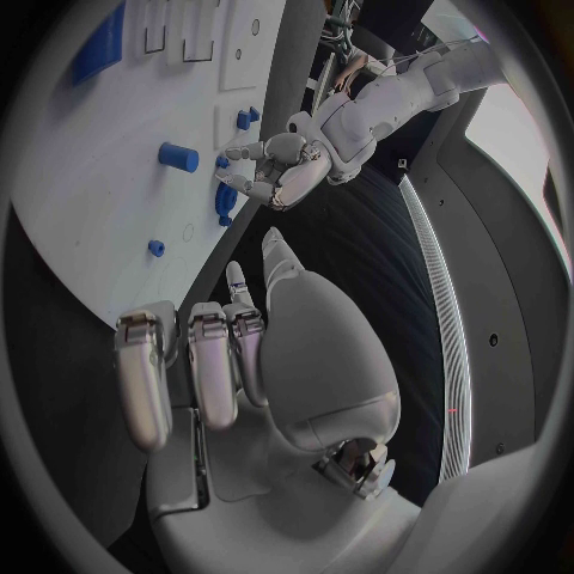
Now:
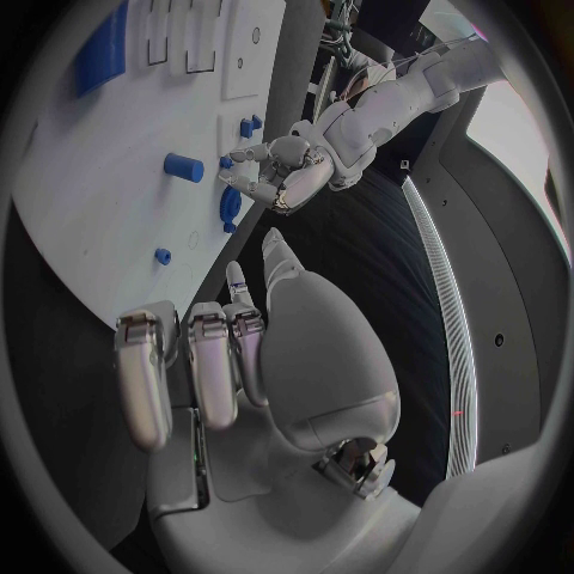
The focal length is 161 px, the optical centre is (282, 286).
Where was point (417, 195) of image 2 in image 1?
[414, 194]
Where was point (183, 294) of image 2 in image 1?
[178, 288]
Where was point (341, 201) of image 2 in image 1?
[338, 197]
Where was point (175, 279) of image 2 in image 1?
[169, 272]
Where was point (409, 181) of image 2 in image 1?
[407, 180]
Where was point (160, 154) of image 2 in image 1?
[155, 143]
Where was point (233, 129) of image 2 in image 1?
[230, 121]
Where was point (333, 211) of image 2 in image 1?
[330, 207]
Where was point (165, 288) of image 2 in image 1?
[159, 282]
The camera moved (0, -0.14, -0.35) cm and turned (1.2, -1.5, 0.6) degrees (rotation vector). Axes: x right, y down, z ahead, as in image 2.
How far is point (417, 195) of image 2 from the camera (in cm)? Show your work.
Match in image 1: (414, 194)
Lens distortion: too large to triangulate
Estimated depth ≈ 188.7 cm
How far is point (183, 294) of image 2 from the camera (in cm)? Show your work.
Match in image 1: (178, 288)
Lens distortion: too large to triangulate
Estimated depth ≈ 22.6 cm
